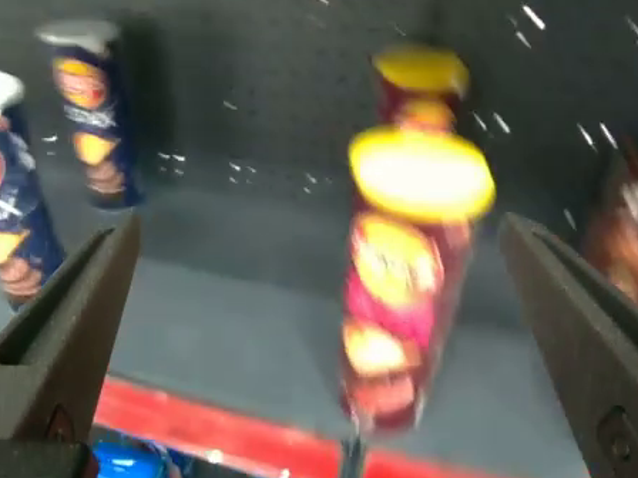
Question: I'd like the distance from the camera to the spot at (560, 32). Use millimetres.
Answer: 415 millimetres.

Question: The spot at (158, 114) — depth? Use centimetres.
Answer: 56.2 centimetres.

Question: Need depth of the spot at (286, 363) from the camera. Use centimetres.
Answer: 39.2 centimetres.

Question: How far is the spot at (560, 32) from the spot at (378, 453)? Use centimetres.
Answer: 38.2 centimetres.

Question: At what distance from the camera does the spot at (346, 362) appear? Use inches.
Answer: 12.7 inches.

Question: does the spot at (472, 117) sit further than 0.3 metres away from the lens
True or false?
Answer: True.

